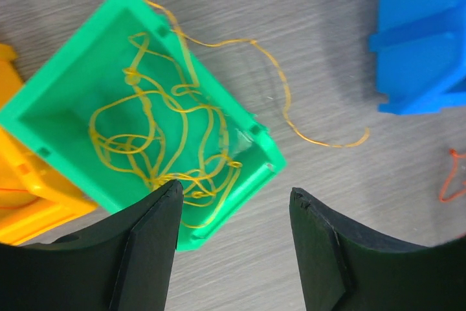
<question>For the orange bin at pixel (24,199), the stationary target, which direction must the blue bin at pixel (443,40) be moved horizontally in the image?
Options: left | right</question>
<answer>left</answer>
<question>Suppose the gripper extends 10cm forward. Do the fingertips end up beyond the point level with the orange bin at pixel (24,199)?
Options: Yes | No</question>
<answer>Yes</answer>
